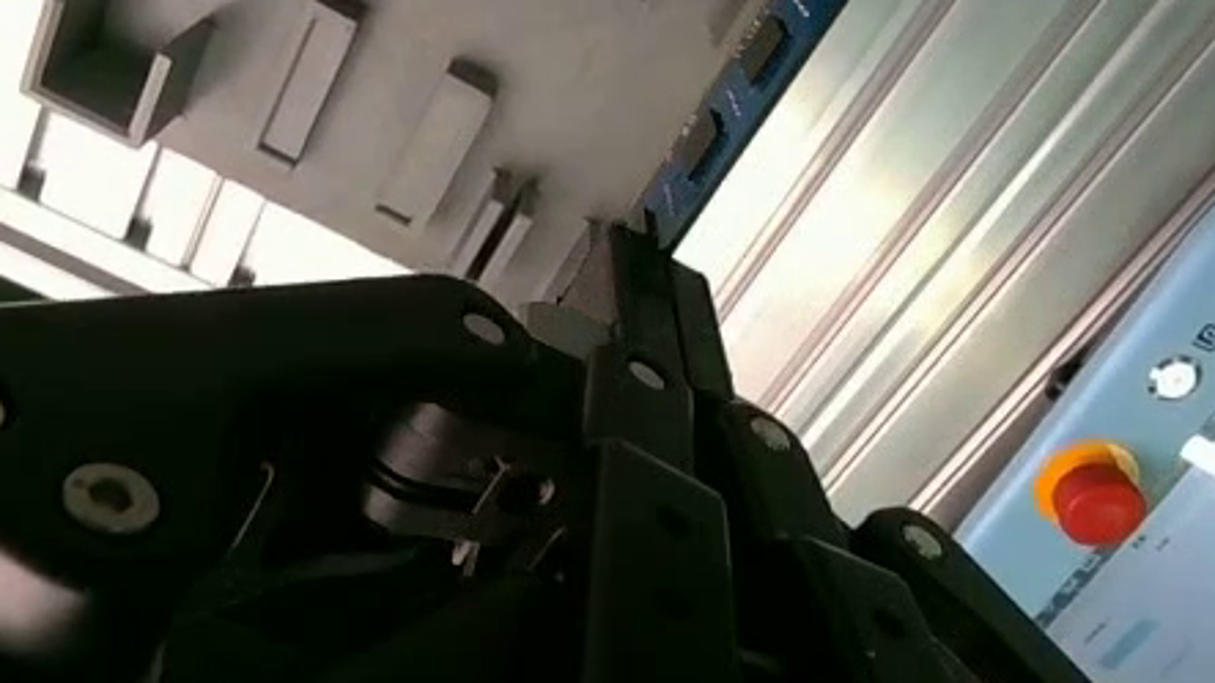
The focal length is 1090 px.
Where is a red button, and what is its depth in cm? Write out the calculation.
Location: (1101, 506)
Edges: (1054, 504), (1147, 504)
Size in the image = 1147 − 1054 = 93 px
Physical size ≈ 3.1 cm
Distance from the camera = focal length × physical size / size in the image = 1090 × 3.1 / 93 = 36.3 cm
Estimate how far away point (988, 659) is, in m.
0.111
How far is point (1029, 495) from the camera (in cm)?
39.8
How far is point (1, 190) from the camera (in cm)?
38.6
